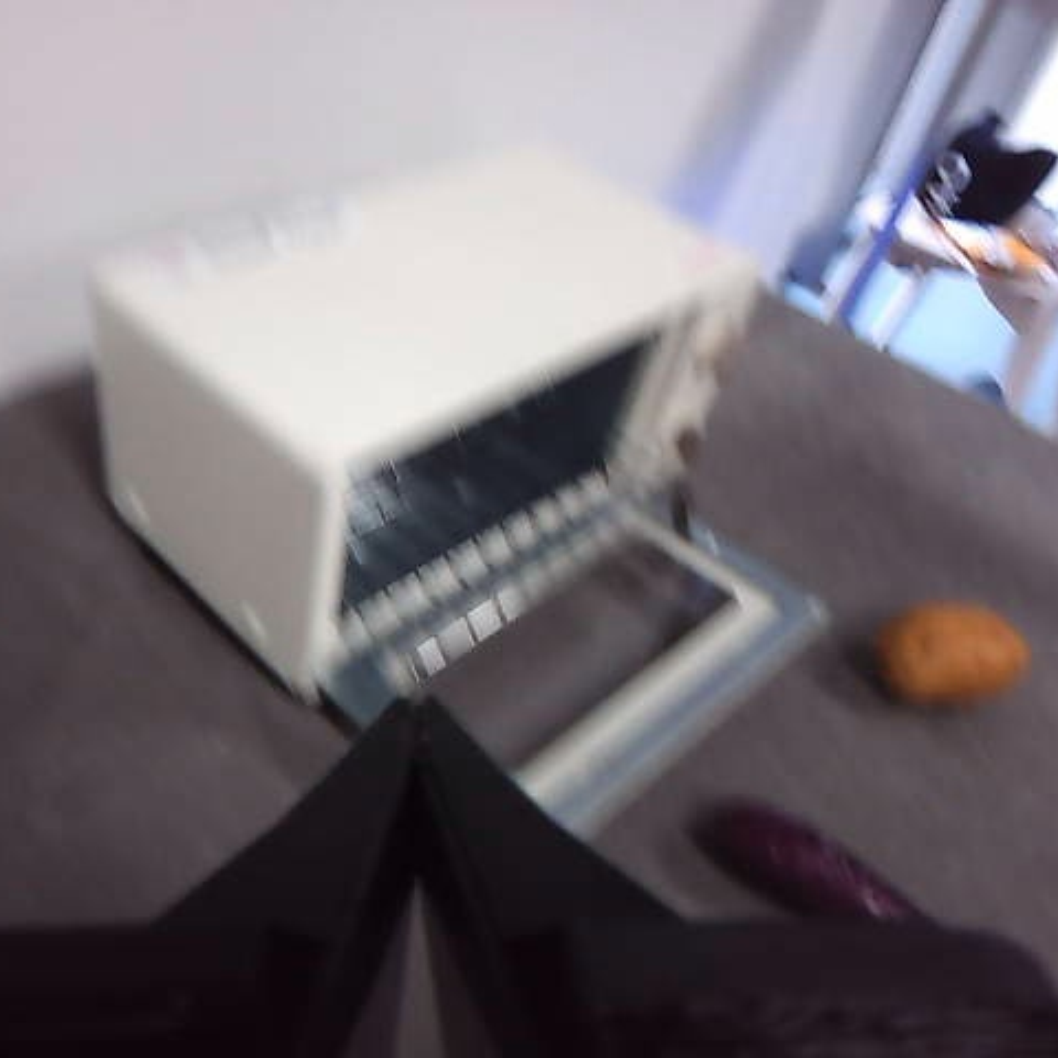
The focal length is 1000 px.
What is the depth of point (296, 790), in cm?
55.3
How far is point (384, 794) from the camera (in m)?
0.101
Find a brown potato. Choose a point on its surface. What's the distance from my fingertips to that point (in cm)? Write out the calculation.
Where the fingertips would meet: pixel (421, 770), depth ≈ 12.3 cm
Brown potato: pixel (948, 651), depth ≈ 61.8 cm
Ahead = object depth - fingertip depth = 61.8 - 12.3 = 49.5 cm
Right of the fingertips ≈ 32.8 cm
Down from the fingertips ≈ 4.5 cm
Total distance = √(ahead² + right² + down²) = √(49.5² + 32.8² + 4.5²) = 59.6 cm
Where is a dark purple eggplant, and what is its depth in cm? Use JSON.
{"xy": [772, 849], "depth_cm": 52.6}
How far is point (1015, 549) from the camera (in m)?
0.773
